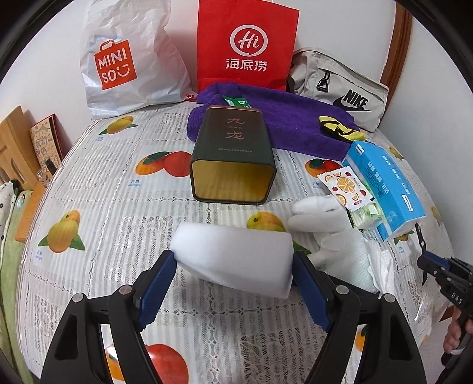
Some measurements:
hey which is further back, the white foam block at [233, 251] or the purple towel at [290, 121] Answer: The purple towel.
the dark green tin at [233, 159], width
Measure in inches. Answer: 3.0 in.
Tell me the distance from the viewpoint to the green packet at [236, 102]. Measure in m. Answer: 0.350 m.
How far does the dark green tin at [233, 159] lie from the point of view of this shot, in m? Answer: 0.155 m.
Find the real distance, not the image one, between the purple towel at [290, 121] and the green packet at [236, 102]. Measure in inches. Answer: 4.8 in.
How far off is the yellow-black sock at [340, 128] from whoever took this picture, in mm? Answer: 316 mm.
